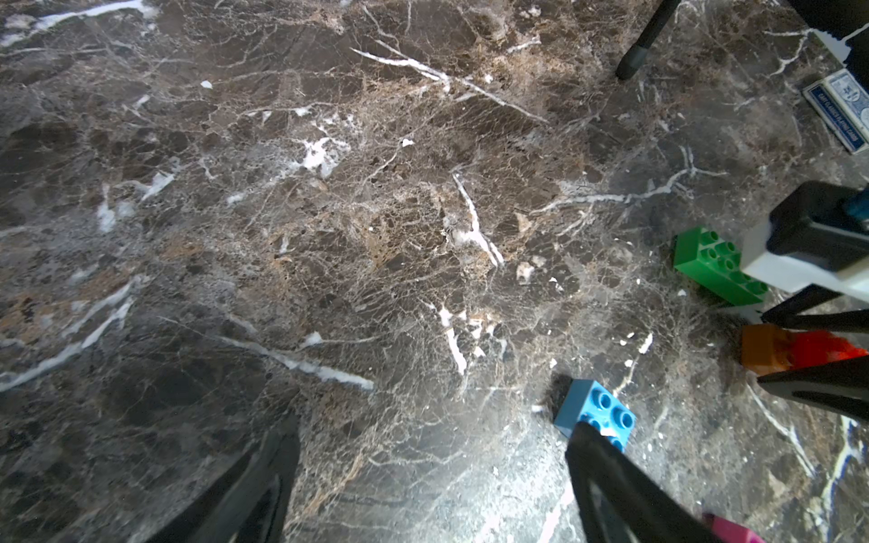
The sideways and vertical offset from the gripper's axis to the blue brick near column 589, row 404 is 9.5cm right and 6.1cm down.
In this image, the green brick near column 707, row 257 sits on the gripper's right.
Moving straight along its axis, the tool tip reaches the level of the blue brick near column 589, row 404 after 6.2cm.
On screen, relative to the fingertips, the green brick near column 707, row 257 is higher.
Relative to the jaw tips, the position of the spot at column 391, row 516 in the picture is lower.
